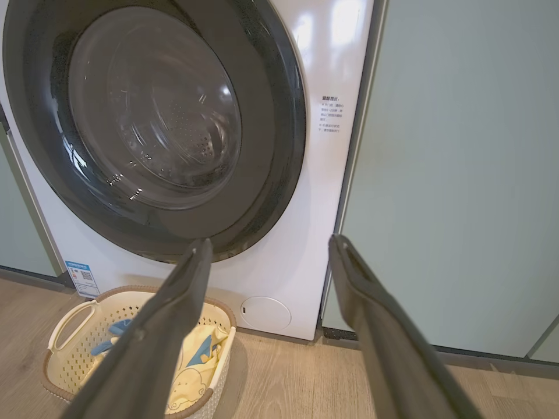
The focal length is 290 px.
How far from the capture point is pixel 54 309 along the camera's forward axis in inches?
27.57

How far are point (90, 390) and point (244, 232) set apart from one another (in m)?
0.400

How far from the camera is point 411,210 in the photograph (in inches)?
17.30

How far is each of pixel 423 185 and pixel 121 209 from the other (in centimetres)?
49.7

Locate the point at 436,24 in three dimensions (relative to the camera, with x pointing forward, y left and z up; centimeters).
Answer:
(32.2, -18.0, 21.2)

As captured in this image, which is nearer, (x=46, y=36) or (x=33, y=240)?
(x=46, y=36)

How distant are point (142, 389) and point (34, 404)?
70.1 centimetres

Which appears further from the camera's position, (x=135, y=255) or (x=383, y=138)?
(x=135, y=255)

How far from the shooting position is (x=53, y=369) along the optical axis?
0.430 meters

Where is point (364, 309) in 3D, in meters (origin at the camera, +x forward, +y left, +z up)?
(0.075, -0.022, -0.026)

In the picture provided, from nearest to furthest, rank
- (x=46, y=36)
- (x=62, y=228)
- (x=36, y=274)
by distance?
(x=46, y=36) < (x=62, y=228) < (x=36, y=274)

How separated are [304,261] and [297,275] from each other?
1.47 inches

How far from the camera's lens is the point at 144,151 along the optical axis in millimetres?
483

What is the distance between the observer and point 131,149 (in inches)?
19.10

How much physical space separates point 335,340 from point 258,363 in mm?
186

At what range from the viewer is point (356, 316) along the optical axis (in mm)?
81

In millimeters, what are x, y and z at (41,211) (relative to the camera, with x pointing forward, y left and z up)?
(586, 511, -5)

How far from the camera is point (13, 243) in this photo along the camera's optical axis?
2.089ft

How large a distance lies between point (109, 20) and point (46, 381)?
0.529 metres

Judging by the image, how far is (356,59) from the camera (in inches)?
13.69

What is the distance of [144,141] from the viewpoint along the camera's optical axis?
474 millimetres

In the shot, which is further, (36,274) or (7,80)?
(36,274)

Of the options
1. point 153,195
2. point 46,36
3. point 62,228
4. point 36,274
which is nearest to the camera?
point 46,36
